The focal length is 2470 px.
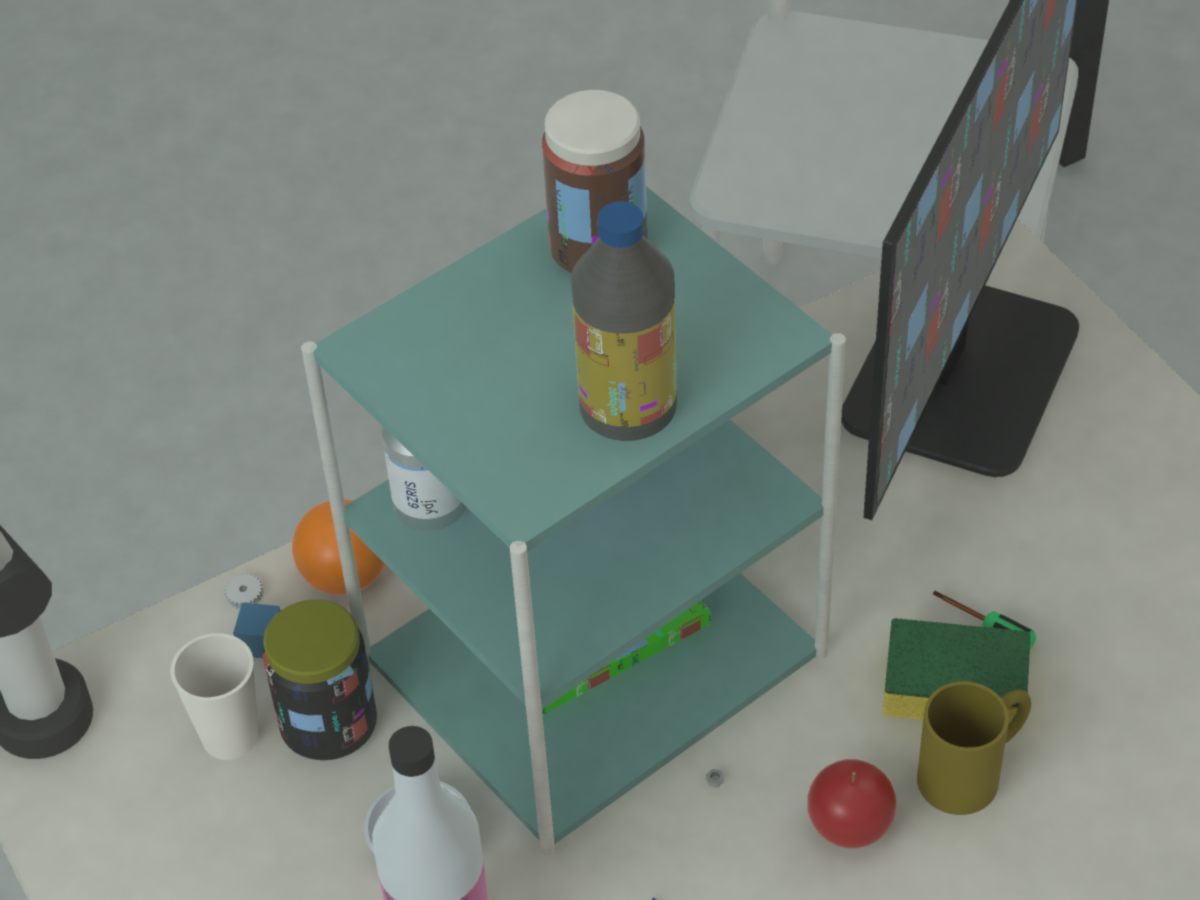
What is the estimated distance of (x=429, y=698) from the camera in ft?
6.685

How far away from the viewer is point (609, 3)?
408.9cm

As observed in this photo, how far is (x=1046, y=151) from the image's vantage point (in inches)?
91.31

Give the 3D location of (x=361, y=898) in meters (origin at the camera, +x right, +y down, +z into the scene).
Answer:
(-0.186, 0.351, 1.928)

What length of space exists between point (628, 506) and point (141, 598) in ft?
5.013

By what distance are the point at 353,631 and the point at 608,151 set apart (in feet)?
1.508

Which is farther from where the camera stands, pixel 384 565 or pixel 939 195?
pixel 384 565

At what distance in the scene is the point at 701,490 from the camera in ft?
6.337

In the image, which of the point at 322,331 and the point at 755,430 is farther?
the point at 322,331

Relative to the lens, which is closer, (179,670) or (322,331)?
(179,670)

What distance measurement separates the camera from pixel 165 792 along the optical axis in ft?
6.559

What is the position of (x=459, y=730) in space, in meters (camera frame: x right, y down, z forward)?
(-0.115, 0.229, 2.016)

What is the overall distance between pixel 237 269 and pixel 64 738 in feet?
5.816

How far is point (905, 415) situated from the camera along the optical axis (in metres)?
2.050

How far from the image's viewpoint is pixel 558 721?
6.621 feet

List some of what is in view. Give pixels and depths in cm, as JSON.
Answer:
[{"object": "gear", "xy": [240, 586], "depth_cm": 212.6}, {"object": "jar", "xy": [319, 680], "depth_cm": 193.0}]

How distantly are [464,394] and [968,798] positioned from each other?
0.531m

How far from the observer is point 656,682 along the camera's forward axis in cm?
204.0
